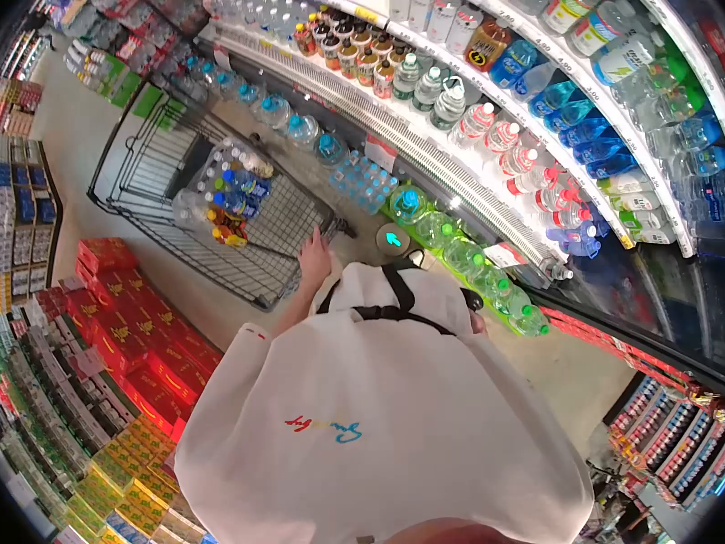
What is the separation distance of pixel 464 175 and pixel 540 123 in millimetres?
460

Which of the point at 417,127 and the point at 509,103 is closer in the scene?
the point at 509,103

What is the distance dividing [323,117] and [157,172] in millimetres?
828

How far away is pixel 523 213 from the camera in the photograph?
100.6cm

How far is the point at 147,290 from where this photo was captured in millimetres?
1472

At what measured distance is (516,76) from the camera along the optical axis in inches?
20.36

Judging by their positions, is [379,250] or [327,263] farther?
[379,250]

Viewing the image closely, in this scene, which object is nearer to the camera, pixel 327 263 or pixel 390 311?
pixel 390 311

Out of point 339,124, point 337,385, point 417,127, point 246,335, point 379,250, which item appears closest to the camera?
point 337,385

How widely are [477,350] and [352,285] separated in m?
0.297

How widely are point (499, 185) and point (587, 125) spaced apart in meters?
0.530

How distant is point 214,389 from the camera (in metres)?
0.263

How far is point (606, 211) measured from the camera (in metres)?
0.653

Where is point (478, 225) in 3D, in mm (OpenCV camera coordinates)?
(520, -206, 1166)

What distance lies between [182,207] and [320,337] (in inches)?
31.38

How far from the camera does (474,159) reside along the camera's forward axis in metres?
0.996

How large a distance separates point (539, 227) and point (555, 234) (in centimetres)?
8.3

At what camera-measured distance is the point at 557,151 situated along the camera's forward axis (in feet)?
2.092

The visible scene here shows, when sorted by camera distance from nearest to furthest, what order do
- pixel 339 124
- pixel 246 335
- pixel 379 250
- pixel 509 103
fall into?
pixel 246 335
pixel 509 103
pixel 339 124
pixel 379 250

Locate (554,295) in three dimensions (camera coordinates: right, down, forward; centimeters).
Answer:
(92.6, 12.7, 110.7)

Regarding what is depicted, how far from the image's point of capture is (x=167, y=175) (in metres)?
0.767

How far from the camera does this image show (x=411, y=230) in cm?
138.7

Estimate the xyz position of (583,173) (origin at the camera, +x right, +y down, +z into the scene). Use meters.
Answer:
(0.700, -0.298, 0.630)
